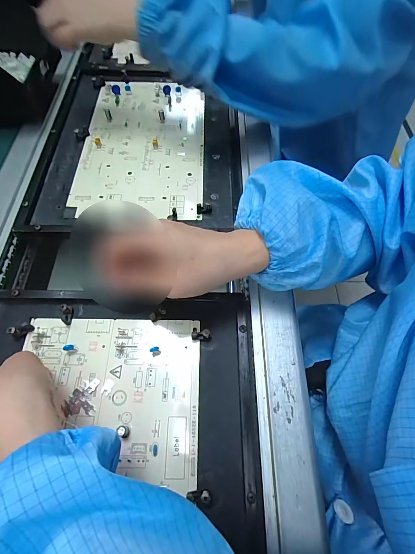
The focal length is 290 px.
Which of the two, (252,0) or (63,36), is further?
(252,0)

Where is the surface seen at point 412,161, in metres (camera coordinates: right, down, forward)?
(0.187, -0.106, 0.260)

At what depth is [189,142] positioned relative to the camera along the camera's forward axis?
41.7 centimetres

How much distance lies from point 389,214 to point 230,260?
0.525 ft

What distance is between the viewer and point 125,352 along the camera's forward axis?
0.929 ft

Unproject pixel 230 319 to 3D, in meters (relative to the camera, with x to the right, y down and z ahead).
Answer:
(0.025, 0.045, 0.300)

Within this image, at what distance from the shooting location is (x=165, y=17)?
0.997ft

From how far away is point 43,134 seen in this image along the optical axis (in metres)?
0.40

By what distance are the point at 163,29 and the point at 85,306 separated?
1.007 ft

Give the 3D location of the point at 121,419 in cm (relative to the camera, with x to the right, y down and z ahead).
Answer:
(-7.7, 12.7, 25.5)

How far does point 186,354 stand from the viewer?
28.4 centimetres

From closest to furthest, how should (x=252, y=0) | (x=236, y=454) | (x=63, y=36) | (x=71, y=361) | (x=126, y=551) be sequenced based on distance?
(x=126, y=551) → (x=236, y=454) → (x=71, y=361) → (x=63, y=36) → (x=252, y=0)

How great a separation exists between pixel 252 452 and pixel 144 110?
0.48 meters

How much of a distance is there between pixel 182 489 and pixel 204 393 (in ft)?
0.25

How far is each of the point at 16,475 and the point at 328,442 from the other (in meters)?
0.30

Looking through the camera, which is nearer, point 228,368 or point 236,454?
point 236,454

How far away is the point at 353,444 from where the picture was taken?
258 mm

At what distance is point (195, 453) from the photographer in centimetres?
24.6

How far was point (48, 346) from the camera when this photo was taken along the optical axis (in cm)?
28.3

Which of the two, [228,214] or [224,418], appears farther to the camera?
[228,214]

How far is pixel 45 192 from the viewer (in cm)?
36.9

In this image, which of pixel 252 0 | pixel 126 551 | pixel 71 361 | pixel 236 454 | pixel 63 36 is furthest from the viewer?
pixel 252 0

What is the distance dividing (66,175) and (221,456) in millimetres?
383
